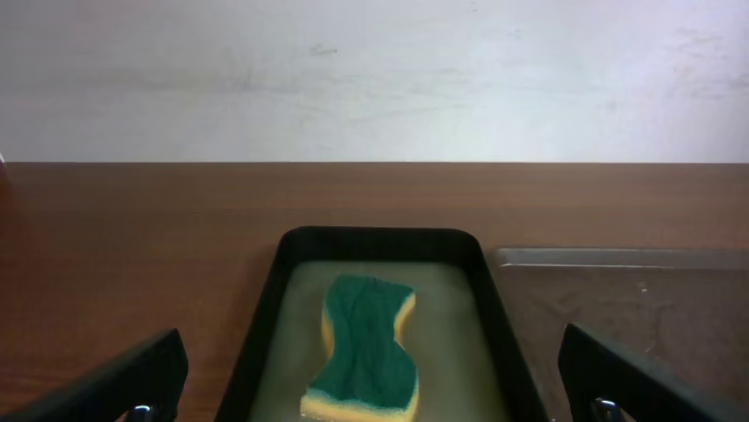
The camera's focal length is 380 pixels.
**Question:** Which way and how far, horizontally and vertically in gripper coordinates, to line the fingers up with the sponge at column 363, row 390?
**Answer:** 7 mm left / 130 mm down

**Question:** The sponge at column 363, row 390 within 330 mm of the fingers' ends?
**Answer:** Yes

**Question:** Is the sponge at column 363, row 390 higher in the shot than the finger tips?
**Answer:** No

